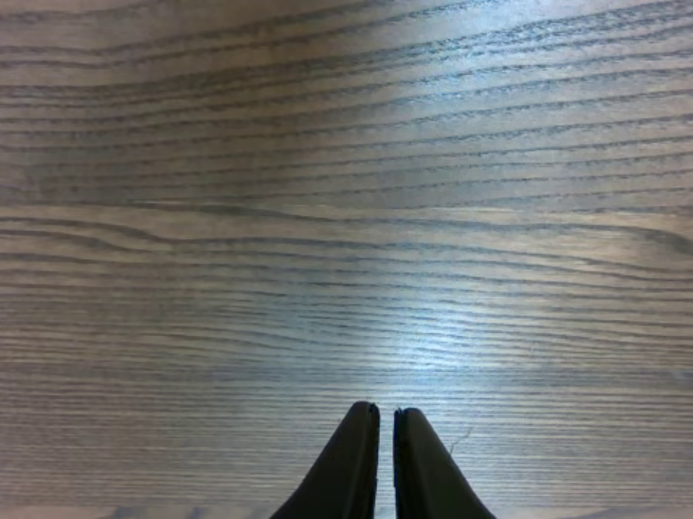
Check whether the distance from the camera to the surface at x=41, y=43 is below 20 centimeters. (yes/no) yes
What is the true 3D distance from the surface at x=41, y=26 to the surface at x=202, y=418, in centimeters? Looks like 16.0 centimeters.
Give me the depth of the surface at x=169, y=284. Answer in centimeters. Maybe 18.8 centimeters.
